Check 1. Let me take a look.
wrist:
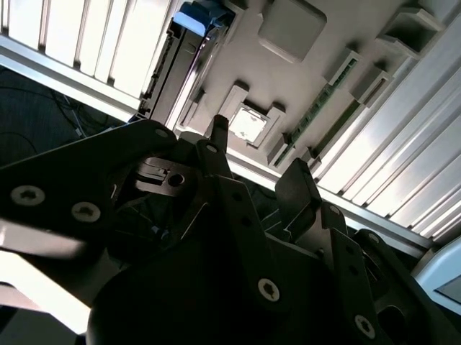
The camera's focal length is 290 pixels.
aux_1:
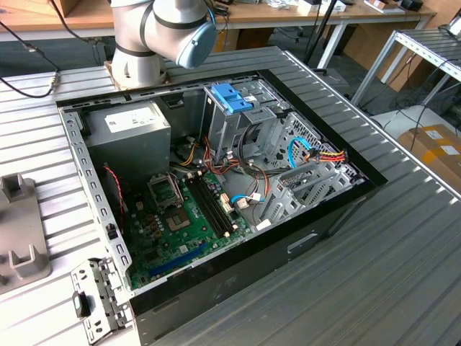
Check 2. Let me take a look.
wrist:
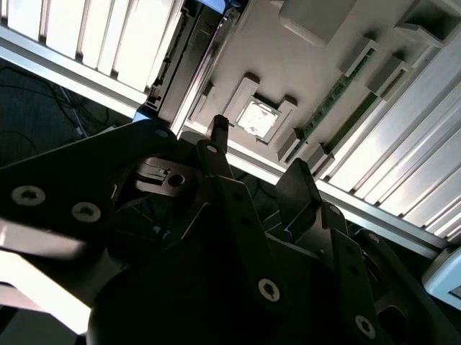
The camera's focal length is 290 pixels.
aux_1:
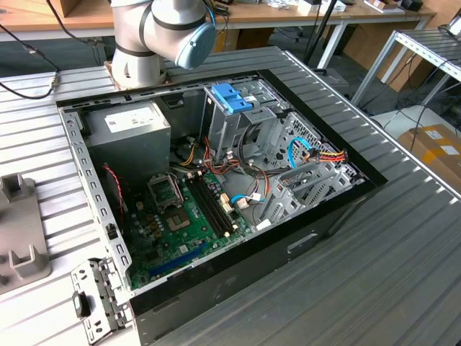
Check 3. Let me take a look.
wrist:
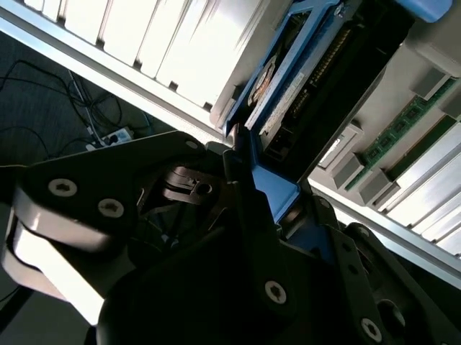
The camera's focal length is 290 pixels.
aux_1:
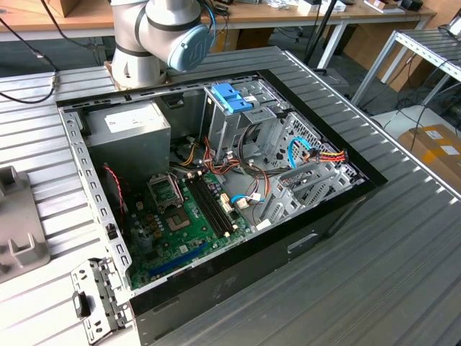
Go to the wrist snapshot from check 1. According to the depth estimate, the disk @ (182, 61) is 156mm from the camera.
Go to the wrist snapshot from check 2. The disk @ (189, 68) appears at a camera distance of 149mm.
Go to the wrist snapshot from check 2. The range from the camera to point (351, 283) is 78mm.
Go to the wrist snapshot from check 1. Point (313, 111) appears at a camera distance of 296mm.
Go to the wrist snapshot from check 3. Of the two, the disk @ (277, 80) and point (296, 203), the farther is the disk @ (277, 80).
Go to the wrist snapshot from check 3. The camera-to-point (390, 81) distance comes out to 253mm.
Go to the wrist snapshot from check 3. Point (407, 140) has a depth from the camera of 279mm.
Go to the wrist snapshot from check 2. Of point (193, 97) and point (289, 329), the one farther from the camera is point (193, 97).
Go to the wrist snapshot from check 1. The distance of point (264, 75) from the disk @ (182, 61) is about 160mm.
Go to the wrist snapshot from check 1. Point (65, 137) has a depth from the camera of 1313mm.
